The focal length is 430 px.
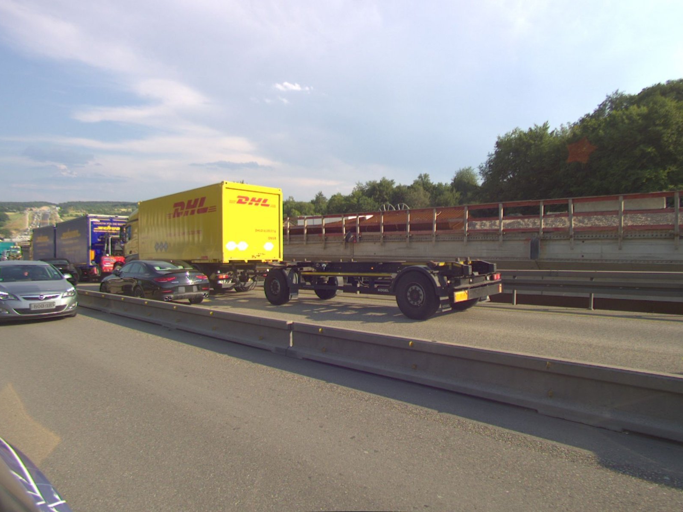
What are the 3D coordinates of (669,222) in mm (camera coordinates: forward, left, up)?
(15311, -12172, 1221)

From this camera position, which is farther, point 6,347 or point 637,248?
point 637,248

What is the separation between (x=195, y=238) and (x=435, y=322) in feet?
34.3

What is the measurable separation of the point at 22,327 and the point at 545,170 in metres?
71.2

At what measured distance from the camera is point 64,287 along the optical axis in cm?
1141

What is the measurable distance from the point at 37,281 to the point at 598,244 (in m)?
17.9

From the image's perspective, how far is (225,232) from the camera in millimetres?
14923

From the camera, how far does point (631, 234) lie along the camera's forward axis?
1475 centimetres

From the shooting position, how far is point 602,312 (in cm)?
997

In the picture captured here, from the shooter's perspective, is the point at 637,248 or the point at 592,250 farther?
the point at 592,250

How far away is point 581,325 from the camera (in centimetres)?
811

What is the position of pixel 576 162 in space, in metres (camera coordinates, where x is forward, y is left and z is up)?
(61.46, -34.80, 13.48)

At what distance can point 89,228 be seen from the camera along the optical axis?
26313 mm

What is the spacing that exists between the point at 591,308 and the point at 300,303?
8.18m

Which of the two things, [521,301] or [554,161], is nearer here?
[521,301]

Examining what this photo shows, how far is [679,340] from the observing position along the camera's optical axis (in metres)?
6.62

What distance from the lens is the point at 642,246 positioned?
572 inches

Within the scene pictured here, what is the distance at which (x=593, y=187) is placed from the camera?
57800 millimetres

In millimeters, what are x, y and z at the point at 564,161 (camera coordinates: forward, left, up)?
(66065, -35371, 14507)

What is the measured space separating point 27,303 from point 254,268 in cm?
731

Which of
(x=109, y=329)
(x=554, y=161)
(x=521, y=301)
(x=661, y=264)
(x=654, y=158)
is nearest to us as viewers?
(x=109, y=329)

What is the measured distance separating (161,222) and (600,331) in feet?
53.7

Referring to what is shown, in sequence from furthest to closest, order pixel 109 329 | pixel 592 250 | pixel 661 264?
pixel 592 250, pixel 661 264, pixel 109 329
